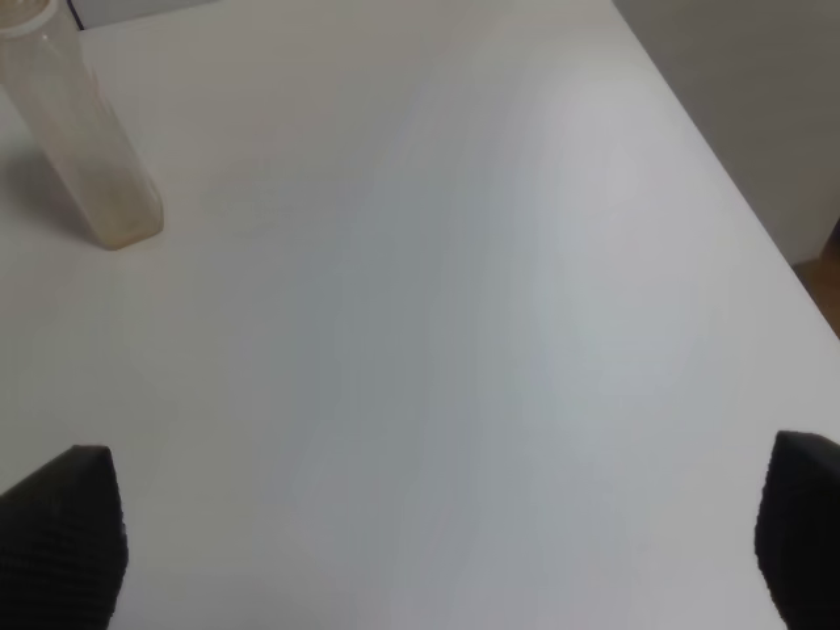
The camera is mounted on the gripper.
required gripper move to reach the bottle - left 18.8 cm, up 2.9 cm and forward 31.9 cm
